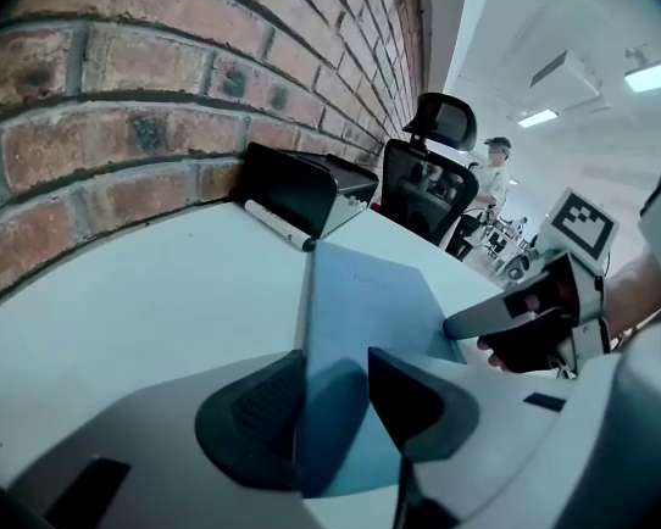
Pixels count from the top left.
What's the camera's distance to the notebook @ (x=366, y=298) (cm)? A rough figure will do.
Roughly 14cm
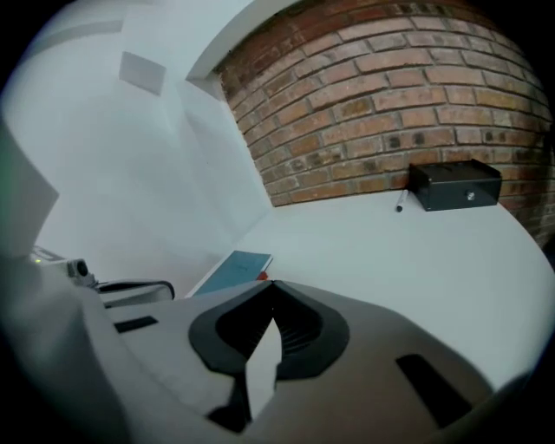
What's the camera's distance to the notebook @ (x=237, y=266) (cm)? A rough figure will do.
Roughly 31cm
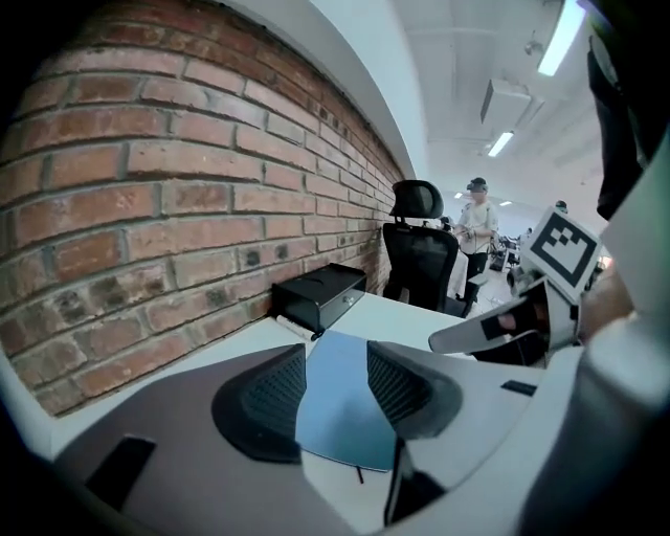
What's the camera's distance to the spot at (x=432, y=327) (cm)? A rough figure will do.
Roughly 35cm
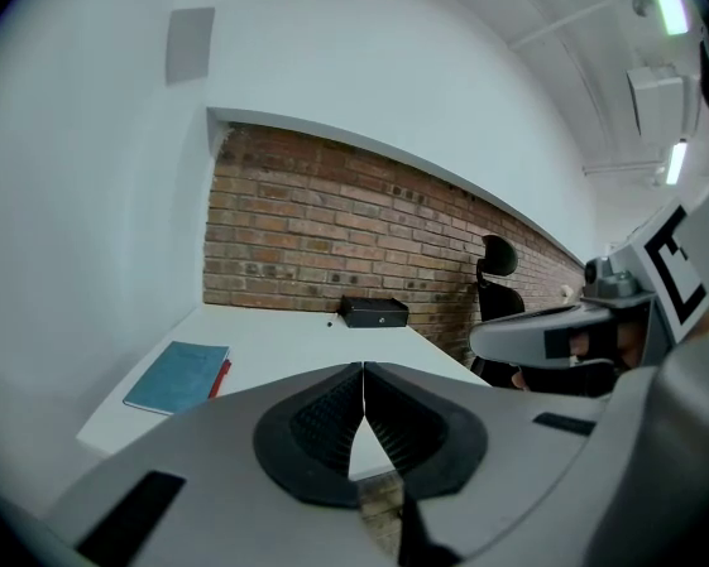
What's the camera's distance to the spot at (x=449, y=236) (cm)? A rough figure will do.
Roughly 91cm
